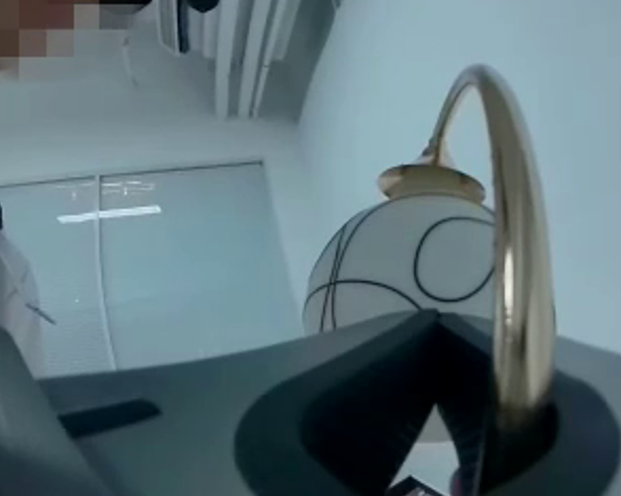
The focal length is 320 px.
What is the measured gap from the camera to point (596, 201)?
1.448ft

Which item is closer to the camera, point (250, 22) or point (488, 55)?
point (488, 55)

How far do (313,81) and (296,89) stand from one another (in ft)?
1.377

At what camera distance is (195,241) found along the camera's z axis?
84.93 inches

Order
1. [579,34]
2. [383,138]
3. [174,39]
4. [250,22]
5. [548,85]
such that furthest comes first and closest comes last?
[174,39] → [250,22] → [383,138] → [548,85] → [579,34]

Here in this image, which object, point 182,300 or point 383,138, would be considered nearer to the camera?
point 383,138

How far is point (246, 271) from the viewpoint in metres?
2.178

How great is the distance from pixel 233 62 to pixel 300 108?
0.574 metres

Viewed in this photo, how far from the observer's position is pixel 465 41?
0.644 meters

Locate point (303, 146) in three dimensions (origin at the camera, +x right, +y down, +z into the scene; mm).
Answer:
(-78, -718, 2302)

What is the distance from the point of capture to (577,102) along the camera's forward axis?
1.357 feet

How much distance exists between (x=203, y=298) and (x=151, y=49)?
75.29 inches

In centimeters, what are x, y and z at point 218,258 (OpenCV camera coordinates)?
(-57.7, 7.5, 216.5)

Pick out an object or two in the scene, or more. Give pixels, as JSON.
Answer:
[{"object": "brass stem", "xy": [522, 252]}]

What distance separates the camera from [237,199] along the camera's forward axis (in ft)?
7.401

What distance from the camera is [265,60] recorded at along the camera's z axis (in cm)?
182.4

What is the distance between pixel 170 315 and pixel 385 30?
1.945 meters

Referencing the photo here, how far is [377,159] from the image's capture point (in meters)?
1.263
